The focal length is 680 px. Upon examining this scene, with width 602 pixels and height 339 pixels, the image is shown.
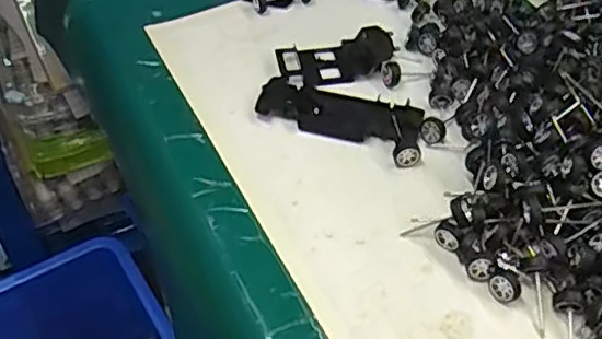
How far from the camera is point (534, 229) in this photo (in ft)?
1.393

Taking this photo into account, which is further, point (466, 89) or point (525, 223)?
point (466, 89)

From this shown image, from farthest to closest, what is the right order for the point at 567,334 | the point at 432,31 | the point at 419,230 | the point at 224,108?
the point at 432,31
the point at 224,108
the point at 419,230
the point at 567,334

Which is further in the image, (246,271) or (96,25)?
(96,25)

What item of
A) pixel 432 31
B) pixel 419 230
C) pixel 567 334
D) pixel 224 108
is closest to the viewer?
pixel 567 334

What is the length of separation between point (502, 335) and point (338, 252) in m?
0.113

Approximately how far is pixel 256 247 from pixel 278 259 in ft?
0.054

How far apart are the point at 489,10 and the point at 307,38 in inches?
6.50

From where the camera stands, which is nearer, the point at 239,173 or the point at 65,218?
the point at 239,173

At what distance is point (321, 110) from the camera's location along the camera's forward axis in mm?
526

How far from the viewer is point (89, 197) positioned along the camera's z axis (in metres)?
1.006

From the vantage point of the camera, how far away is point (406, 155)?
48.3 centimetres

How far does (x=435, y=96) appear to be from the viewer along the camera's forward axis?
526mm

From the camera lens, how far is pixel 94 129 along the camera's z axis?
2.967ft

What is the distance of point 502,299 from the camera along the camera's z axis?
41.3 centimetres

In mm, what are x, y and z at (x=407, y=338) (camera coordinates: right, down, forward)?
(62, 99, 399)

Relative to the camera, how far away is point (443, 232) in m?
0.437

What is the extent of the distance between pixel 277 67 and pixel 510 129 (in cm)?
19.1

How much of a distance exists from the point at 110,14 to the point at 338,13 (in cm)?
20.5

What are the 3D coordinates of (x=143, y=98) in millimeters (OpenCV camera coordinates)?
(-123, -56, 540)

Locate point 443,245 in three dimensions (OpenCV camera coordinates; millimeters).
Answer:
(92, 49, 439)

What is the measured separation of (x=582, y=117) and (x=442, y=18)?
176 millimetres

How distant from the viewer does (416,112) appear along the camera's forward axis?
52.0 centimetres
